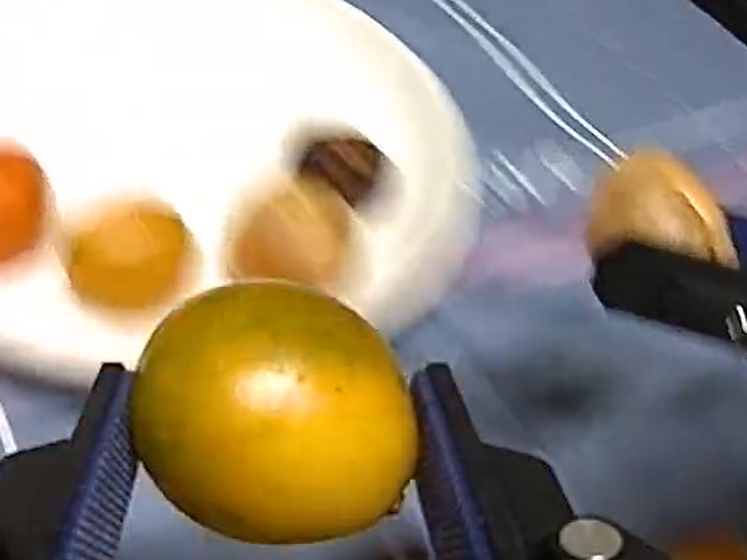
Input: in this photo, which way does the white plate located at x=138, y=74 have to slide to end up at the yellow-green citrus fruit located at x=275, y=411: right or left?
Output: right
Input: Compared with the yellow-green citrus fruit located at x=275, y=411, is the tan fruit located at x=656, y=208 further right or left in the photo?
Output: right
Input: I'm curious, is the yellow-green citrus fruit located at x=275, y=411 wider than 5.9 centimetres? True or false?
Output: false
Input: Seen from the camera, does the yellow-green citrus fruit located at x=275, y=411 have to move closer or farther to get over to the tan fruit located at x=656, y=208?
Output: farther
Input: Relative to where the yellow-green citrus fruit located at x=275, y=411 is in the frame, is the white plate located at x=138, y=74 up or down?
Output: up
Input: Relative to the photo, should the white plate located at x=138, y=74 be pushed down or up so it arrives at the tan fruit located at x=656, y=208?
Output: down
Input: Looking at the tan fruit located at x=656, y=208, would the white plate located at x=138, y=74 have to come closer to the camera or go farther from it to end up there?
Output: closer
